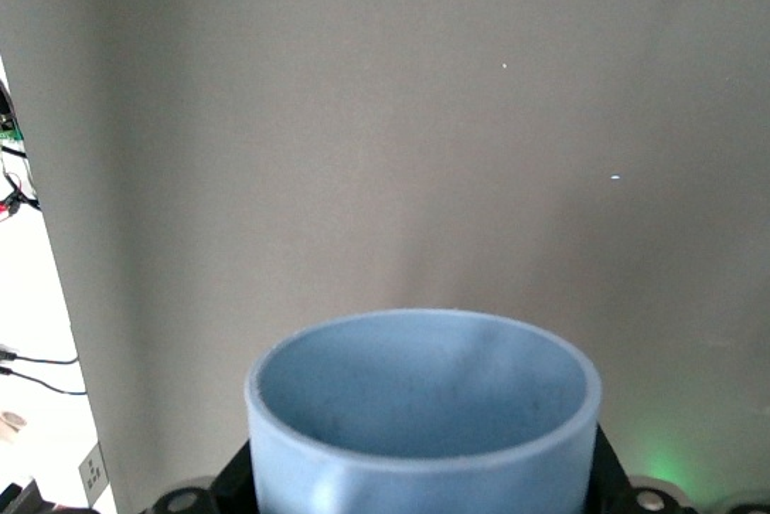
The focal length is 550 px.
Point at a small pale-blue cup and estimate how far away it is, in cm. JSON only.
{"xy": [422, 438], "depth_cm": 15.8}
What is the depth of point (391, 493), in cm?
8.8
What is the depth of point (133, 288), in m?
0.75
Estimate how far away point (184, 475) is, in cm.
104.0
